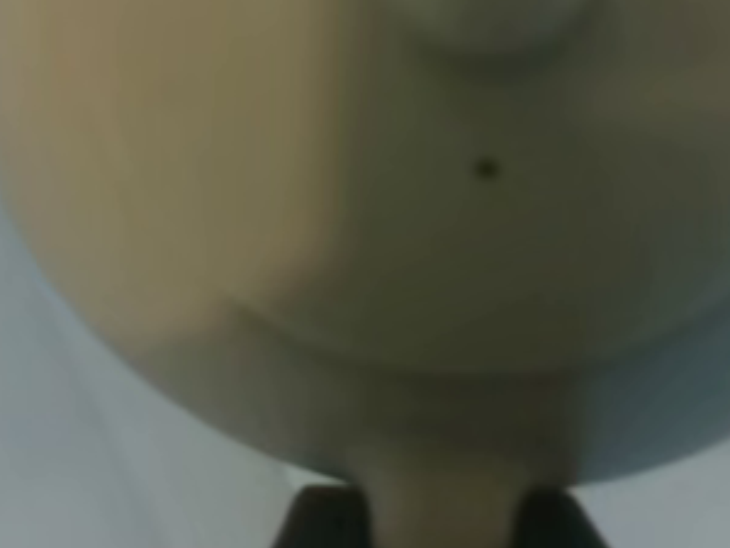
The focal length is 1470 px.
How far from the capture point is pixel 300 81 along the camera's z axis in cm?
9.8

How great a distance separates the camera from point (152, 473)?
1.028 ft

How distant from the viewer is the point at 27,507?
30.2 cm

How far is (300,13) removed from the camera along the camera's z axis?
0.097m

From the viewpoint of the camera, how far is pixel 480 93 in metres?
0.098

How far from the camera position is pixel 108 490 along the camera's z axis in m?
0.310

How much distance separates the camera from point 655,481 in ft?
0.825

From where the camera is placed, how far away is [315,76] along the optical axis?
9.8 centimetres

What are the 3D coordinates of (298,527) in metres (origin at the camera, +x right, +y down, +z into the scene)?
(-0.005, 0.019, 0.114)

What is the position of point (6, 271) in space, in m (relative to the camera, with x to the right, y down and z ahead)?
(-0.071, -0.001, 0.293)

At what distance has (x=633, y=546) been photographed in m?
0.264

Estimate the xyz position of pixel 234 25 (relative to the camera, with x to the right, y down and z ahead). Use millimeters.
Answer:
(-9, -17, 98)
